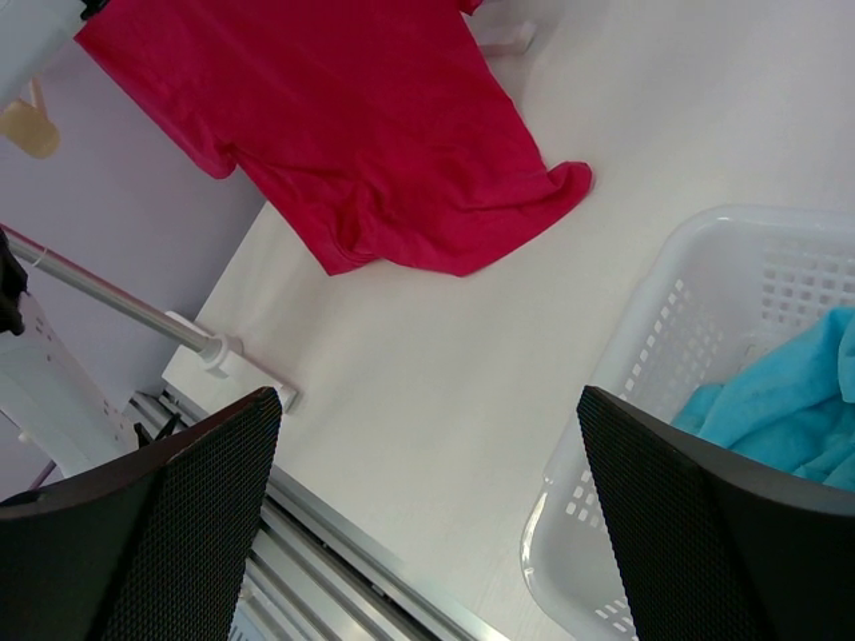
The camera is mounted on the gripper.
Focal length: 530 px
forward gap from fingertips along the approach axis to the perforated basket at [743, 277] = 16 cm
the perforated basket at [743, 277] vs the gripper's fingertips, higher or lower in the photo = higher
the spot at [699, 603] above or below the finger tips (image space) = below
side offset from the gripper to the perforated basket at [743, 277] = right by 20 cm
